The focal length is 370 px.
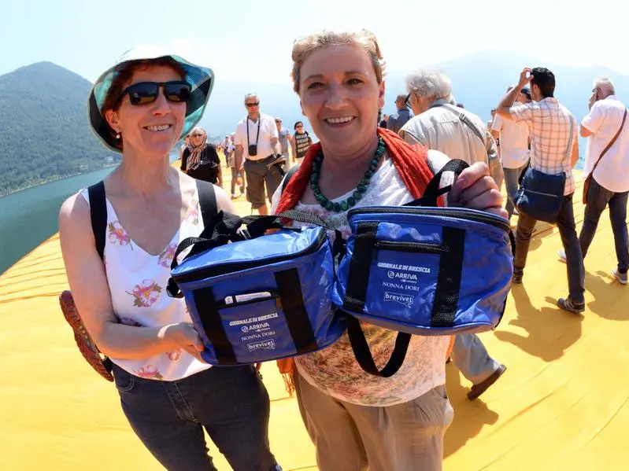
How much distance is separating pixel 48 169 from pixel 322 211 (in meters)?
89.8

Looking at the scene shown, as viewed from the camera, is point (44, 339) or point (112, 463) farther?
point (44, 339)

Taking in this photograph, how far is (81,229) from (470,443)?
235 cm

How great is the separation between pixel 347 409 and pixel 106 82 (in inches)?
53.0

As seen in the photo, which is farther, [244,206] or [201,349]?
[244,206]

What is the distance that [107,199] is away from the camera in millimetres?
1219

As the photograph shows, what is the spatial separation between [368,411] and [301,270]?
1.95ft

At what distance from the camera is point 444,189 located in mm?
935

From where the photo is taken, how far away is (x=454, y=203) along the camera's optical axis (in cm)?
96

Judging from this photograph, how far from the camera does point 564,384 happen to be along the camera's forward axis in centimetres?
258

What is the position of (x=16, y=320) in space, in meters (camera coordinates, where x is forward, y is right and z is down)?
(4.00, -3.24, 0.93)

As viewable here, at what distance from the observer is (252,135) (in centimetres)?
585

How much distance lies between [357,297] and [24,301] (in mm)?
5098

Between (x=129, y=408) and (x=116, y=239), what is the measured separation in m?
0.61

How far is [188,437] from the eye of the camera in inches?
52.5

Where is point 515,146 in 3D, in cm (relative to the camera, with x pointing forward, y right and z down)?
(505, 278, -123)

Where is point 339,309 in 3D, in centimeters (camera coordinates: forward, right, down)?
(97, 7, 20)

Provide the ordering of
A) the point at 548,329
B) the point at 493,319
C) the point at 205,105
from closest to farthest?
the point at 493,319 < the point at 205,105 < the point at 548,329

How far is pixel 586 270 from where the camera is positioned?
162 inches

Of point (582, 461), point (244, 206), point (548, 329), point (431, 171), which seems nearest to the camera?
point (431, 171)

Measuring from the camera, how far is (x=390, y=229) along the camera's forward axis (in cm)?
86

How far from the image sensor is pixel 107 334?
1.15m

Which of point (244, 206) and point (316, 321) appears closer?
point (316, 321)
